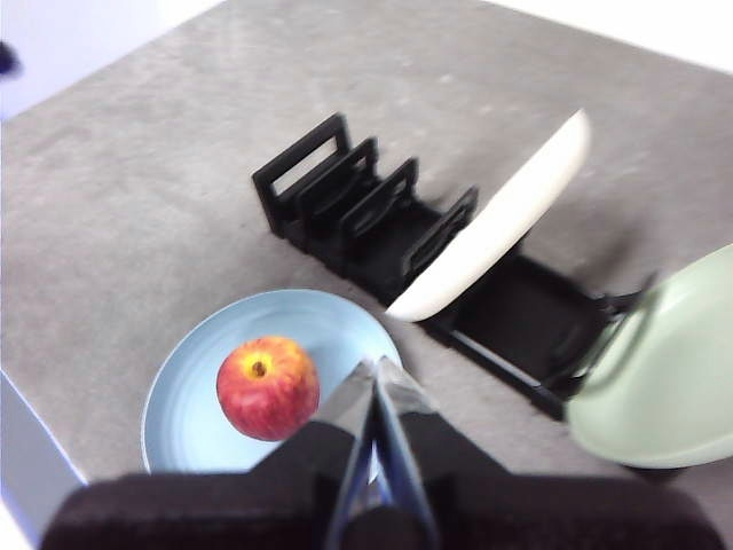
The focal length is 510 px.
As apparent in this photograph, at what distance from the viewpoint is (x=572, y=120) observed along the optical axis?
31.5 centimetres

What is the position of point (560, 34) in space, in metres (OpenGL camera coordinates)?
(0.253, 0.326, -0.710)

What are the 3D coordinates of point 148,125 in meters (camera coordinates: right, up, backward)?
(-0.285, 0.186, -0.652)

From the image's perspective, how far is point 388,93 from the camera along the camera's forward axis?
2.163 feet

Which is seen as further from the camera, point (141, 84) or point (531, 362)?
point (141, 84)

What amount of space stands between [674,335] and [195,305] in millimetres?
401

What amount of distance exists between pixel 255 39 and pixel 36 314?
490 millimetres

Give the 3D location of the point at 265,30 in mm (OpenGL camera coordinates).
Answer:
(-165, 363, -774)

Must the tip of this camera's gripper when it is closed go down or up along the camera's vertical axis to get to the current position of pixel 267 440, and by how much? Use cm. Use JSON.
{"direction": "down", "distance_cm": 9.2}

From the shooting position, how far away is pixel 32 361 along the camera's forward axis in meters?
0.46

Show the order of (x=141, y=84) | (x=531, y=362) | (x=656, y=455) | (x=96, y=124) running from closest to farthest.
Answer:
(x=656, y=455)
(x=531, y=362)
(x=96, y=124)
(x=141, y=84)

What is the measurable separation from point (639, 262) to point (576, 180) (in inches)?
4.55

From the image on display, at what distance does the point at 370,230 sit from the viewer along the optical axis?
501mm

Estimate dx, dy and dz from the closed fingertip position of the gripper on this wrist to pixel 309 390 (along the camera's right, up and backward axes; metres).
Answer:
(-0.047, -0.057, -0.234)

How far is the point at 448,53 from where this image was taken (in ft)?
2.31

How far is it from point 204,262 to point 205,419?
16.7 centimetres

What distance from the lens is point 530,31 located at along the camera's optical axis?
72.2cm

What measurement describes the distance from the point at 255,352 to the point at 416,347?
0.14 metres

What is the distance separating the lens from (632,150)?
0.56 metres

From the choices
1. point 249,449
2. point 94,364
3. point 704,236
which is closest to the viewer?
point 249,449

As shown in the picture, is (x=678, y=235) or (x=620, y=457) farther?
(x=678, y=235)

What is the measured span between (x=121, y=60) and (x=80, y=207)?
29.9cm

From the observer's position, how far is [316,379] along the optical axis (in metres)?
0.38

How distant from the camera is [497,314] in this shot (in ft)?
1.46

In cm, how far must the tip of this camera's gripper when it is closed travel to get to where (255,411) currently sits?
23.6

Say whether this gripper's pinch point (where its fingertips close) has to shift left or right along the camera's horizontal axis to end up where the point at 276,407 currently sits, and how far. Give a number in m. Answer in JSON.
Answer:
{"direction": "left", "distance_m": 0.067}

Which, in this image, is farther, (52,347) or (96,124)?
(96,124)
